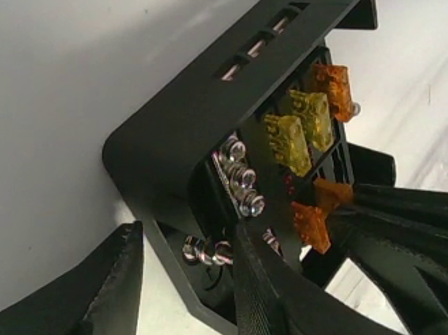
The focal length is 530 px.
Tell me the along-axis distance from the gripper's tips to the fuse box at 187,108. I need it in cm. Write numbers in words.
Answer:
two centimetres
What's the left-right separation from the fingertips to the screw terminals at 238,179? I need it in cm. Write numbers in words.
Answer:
right: two centimetres
